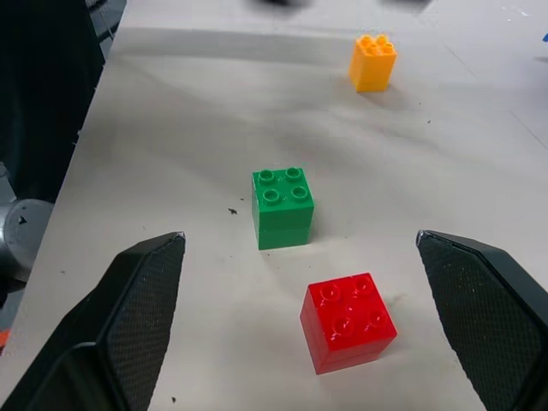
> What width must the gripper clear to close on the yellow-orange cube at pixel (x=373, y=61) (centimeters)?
Looks like 3.8 cm.
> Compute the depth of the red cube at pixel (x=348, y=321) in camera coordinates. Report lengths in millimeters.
Around 137 mm.
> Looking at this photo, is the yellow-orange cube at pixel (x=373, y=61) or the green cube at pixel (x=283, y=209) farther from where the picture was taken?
The yellow-orange cube is deeper.
